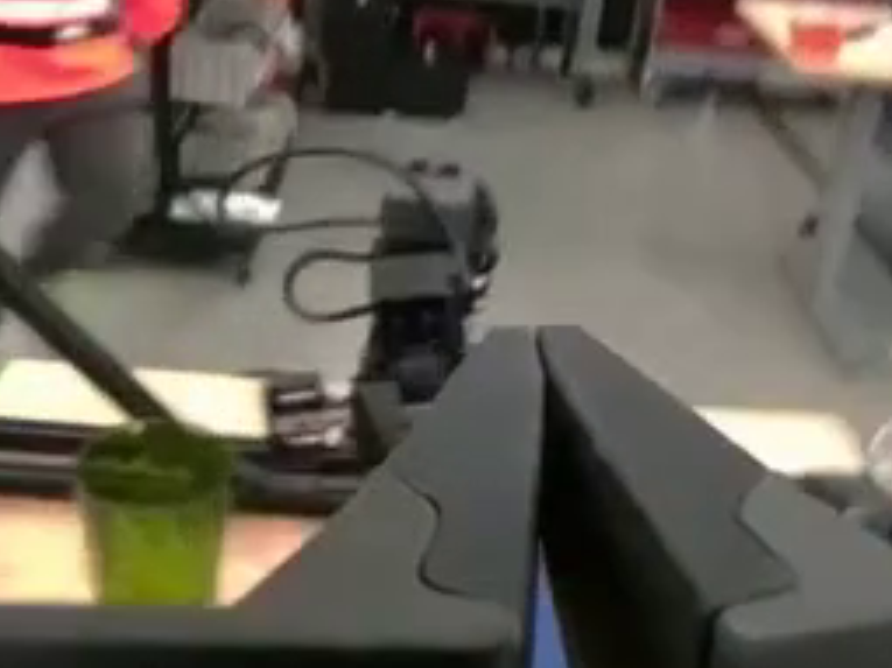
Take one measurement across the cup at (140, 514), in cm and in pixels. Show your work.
Physical size ≈ 8.0 cm
Edges: (82, 514), (229, 514)
Size in pixels = 229 − 82 = 147 px
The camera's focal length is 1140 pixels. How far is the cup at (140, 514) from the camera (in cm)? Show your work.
Distance = focal length × physical size / size in pixels = 1140 × 8.0 / 147 = 62.0 cm
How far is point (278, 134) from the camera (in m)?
3.20
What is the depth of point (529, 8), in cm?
404.6
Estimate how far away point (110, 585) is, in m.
0.63
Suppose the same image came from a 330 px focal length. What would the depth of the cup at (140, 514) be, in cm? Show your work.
Distance = focal length × physical size / size in pixels = 330 × 8.0 / 147 = 18.0 cm
